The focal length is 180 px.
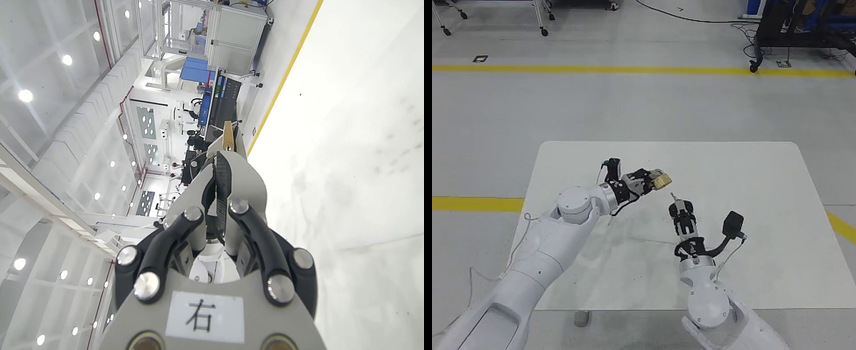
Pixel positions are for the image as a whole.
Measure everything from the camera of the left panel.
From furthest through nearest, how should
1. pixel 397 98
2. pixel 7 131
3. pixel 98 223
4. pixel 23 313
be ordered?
pixel 98 223 → pixel 23 313 → pixel 7 131 → pixel 397 98

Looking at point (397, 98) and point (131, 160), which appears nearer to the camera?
point (397, 98)

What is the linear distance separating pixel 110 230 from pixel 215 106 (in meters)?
3.71

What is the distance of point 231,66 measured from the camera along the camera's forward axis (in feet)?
9.73

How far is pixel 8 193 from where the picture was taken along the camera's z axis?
8.278ft

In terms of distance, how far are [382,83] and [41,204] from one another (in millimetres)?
4204

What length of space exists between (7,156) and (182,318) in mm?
3373

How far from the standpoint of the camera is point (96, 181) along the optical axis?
176.97 inches

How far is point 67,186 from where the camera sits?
3426 mm

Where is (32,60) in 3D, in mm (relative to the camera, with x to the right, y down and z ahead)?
(-2988, -1901, 2591)

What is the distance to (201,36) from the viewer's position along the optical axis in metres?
2.81

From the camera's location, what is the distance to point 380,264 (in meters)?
0.20

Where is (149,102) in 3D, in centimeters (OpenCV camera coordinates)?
(-194.6, -226.6, 546.1)

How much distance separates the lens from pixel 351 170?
241mm

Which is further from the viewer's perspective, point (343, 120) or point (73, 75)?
point (73, 75)

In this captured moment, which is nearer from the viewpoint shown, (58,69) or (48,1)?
(48,1)

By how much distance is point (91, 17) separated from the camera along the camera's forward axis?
3.43 m

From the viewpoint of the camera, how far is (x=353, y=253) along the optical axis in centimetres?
23.1

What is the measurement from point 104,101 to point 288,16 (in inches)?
153.34

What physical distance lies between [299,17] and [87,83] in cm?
437.7

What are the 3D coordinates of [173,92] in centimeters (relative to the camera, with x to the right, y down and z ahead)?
(-116.5, -247.2, 526.1)

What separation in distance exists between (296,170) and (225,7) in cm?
297.7

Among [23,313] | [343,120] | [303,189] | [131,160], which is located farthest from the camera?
[131,160]
